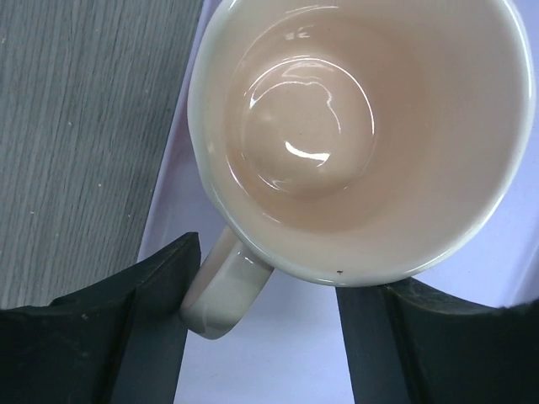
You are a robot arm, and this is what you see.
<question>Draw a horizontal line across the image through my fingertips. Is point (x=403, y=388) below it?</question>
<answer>Yes.</answer>
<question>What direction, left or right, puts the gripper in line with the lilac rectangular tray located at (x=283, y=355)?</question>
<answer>Confirmed: right.</answer>
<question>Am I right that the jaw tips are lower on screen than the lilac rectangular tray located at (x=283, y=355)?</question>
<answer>No.</answer>
